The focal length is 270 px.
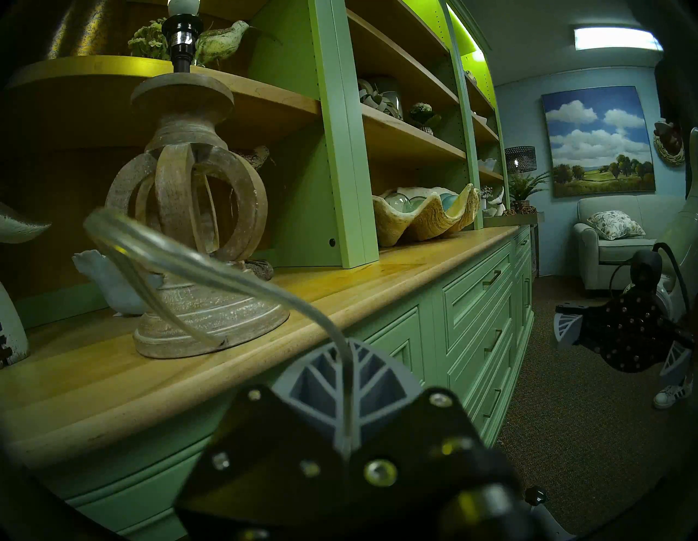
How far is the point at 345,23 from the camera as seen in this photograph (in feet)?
1.598

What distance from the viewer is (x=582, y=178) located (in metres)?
2.496

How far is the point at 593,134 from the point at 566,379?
2811 mm

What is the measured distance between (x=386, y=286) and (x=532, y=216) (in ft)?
3.816

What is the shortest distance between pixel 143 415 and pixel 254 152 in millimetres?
476

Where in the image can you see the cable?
(188, 260)

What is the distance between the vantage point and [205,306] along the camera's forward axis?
0.639 feet

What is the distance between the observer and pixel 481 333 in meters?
0.731

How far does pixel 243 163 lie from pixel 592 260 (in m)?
2.834

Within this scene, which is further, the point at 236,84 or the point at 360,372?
the point at 236,84

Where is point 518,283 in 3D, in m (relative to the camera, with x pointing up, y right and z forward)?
(-0.061, 0.863, 1.276)

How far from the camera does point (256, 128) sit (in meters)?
0.481

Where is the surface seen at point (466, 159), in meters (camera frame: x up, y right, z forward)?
(0.504, 0.533, 1.140)

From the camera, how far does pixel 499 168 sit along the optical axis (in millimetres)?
1768

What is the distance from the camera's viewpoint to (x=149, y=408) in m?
0.126

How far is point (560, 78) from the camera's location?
7.699ft

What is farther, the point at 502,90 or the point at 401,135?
the point at 502,90

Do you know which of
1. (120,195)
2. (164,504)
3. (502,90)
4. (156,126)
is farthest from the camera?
(502,90)
